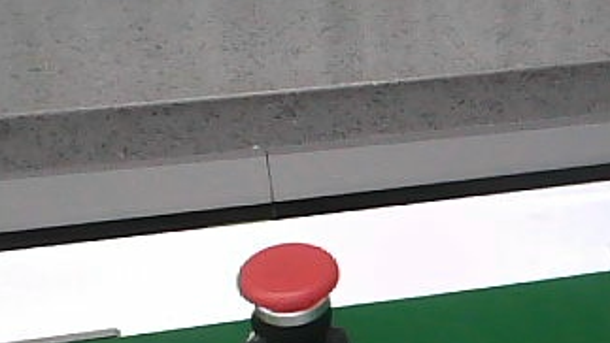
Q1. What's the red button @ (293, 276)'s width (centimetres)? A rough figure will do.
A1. 4 centimetres

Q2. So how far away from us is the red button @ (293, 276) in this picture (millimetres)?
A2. 338 millimetres

